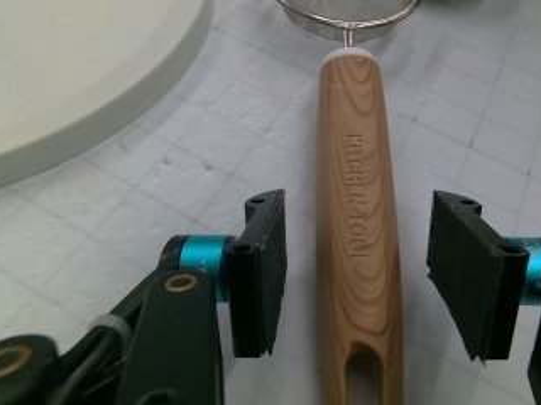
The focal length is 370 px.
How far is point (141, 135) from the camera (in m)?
0.128
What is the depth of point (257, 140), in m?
0.133
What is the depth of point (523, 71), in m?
0.170
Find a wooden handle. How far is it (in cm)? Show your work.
Pixel: (355, 232)
Edges: (317, 231), (396, 228)
Size in pixels = √((396 − 317)² + (231 − 228)²) = 79 px
Physical size ≈ 2.2 cm
Depth = focal length × physical size ÷ size in pixels = 370 × 2.2 ÷ 79 = 10.3 cm
